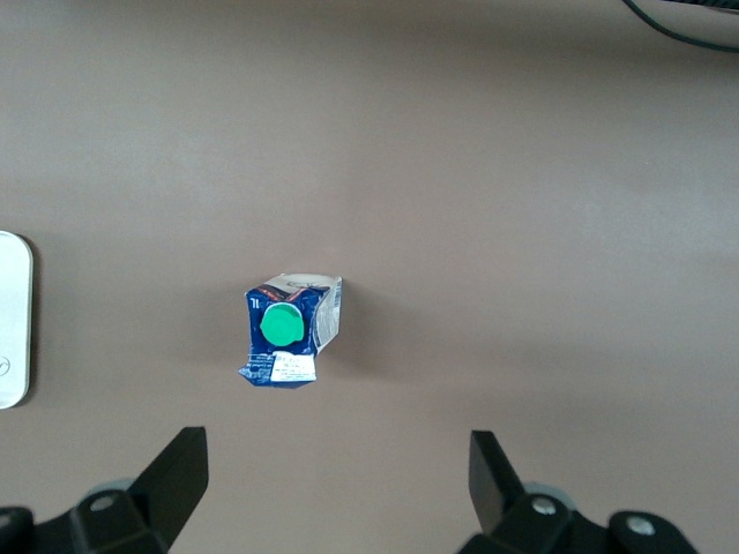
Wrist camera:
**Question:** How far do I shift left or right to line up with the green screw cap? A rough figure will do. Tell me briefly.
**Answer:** From here, 6 cm left.

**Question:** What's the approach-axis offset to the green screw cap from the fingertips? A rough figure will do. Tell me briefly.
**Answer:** Approx. 18 cm.

